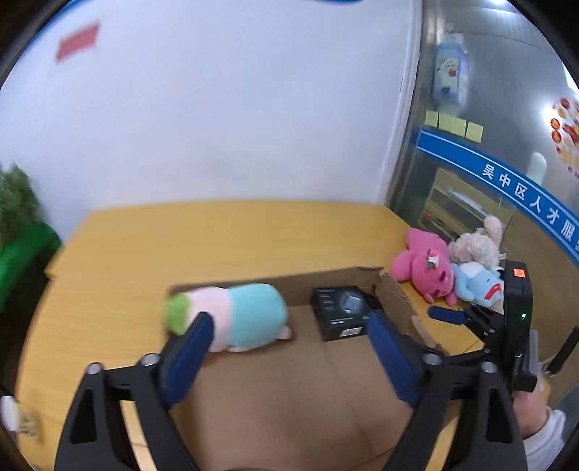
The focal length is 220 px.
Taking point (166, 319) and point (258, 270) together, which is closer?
point (166, 319)

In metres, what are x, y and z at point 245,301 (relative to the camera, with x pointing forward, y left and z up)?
(0.307, 0.064, -0.073)

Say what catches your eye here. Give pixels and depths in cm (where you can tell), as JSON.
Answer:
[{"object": "pink plush", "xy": [429, 270], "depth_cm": 47.6}, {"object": "light blue plush", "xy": [478, 286], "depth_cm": 43.9}, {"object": "beige plush", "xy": [476, 246], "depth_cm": 47.5}, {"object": "open cardboard box", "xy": [300, 391], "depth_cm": 29.4}, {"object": "black product box", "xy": [340, 312], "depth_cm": 38.3}, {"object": "glass partition", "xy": [489, 163]}]

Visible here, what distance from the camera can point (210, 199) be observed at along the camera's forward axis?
805 mm

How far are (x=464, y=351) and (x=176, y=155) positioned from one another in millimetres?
1057

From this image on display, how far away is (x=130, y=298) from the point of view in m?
0.379

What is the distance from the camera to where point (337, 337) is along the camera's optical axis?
0.372m

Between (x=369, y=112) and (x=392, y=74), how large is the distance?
0.242 meters

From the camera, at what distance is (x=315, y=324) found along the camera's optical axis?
1.346 ft

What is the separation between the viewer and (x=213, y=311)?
0.284 m

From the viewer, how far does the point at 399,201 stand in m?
1.039

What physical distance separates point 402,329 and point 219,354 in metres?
0.348

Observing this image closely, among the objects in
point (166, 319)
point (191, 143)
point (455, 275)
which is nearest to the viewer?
point (166, 319)

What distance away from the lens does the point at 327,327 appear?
0.352 m

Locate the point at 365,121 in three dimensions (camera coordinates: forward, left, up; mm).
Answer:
(780, -320, 546)

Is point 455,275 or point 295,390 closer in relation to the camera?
point 295,390

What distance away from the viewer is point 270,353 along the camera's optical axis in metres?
0.345

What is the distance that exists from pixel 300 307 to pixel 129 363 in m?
0.355
